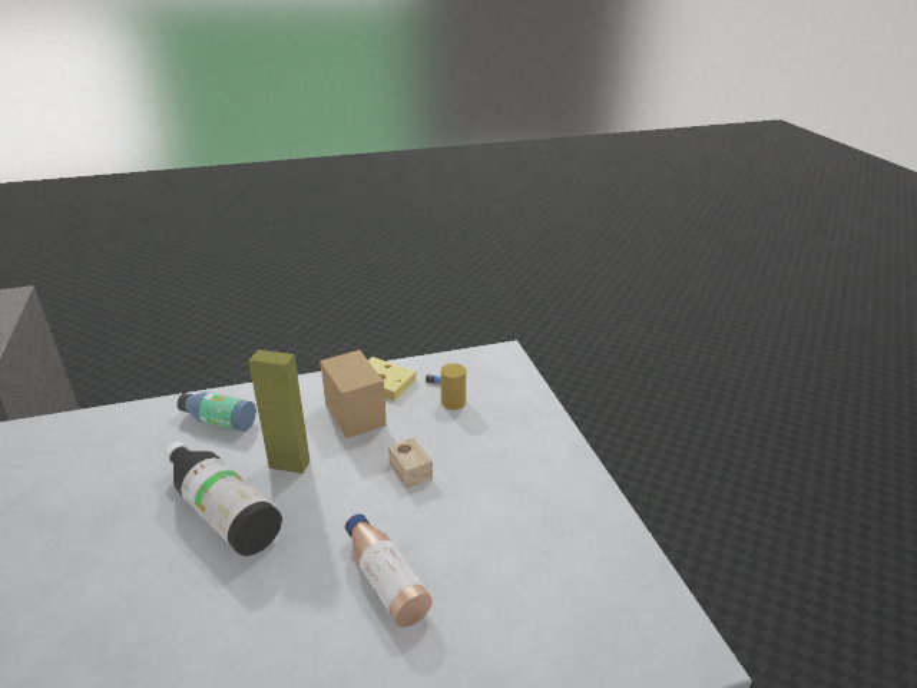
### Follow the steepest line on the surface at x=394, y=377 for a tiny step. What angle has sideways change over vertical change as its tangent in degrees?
89 deg

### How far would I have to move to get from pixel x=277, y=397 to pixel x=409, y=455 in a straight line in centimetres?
20 centimetres

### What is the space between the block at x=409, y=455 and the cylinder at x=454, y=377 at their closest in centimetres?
12 centimetres

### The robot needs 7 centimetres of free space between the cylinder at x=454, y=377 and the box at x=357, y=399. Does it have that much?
yes

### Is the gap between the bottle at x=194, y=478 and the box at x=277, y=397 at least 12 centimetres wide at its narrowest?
no

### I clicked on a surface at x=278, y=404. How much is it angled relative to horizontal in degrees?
90 deg

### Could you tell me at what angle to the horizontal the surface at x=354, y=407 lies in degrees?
90 deg

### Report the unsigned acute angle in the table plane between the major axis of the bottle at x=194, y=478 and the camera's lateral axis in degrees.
43 deg

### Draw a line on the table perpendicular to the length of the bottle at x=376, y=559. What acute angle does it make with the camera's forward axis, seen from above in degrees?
57 deg

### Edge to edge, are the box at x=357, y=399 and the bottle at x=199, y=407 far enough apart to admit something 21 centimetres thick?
no

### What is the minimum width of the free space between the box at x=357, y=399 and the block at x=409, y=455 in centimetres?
8 centimetres

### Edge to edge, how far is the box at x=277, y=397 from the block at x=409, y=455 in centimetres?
12 centimetres

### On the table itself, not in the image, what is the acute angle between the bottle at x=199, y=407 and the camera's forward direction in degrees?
73 deg

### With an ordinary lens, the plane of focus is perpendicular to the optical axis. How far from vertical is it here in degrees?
33 deg

